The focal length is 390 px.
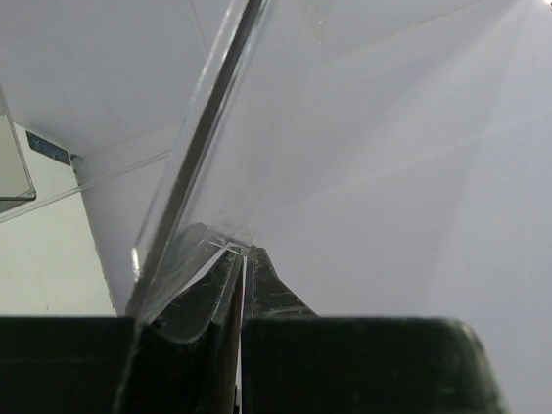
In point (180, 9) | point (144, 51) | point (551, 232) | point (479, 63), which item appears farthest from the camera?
point (479, 63)

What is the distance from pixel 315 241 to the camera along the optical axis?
71.3 centimetres

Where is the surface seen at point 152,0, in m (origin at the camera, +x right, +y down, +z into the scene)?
(-0.149, -0.248, 0.454)

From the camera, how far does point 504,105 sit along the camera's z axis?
71.6 centimetres

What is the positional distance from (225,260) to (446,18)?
2.657ft

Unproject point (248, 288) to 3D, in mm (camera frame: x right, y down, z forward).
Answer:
(-7, 21, 100)

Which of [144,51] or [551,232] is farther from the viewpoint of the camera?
[551,232]

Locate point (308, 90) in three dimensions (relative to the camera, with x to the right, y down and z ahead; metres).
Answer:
(0.063, -0.227, 0.756)

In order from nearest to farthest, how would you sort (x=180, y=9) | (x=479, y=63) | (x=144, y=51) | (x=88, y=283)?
1. (x=180, y=9)
2. (x=144, y=51)
3. (x=88, y=283)
4. (x=479, y=63)

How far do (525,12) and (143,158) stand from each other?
2.565ft

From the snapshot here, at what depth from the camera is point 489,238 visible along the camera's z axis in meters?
0.68

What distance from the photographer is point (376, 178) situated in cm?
71.8

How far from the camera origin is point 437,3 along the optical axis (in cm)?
70.0

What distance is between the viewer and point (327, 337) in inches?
1.32

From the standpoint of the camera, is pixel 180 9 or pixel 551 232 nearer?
pixel 180 9

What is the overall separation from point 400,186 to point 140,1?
51.2 centimetres

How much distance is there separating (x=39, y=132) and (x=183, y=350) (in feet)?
2.33

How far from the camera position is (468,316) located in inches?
26.28

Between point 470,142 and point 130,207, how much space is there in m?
0.65

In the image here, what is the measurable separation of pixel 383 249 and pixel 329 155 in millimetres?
200

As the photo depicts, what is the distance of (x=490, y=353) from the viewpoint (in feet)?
2.15

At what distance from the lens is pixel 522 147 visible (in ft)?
2.30

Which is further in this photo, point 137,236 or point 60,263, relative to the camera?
point 137,236
